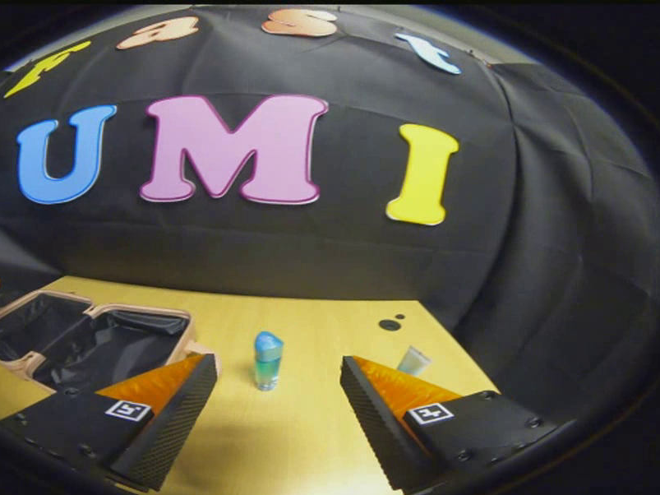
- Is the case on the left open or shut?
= It's open.
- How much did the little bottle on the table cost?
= I can't tell the bottle's price from a photo.
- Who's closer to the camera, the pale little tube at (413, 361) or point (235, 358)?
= pale little tube at (413, 361)
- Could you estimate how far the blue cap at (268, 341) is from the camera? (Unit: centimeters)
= 27.3
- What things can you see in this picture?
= There is a wooden table with an open case, a small bottle and a pale tube on it, a black cloth backdrop with colourful letters, and two gripper fingers.
